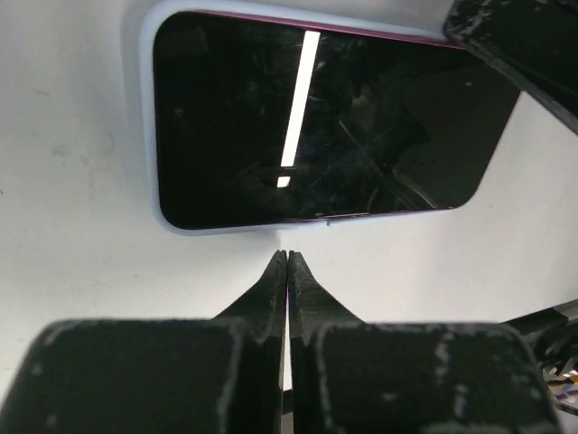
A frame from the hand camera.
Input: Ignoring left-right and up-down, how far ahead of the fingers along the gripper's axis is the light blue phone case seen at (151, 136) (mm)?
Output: 6 millimeters or so.
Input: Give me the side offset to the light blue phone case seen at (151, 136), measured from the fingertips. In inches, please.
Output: I'd say 1.6 inches to the left.
